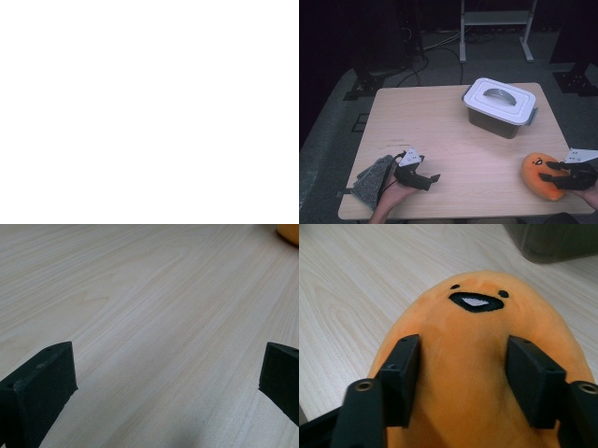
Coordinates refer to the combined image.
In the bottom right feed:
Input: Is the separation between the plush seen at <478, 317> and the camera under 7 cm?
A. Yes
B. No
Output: B
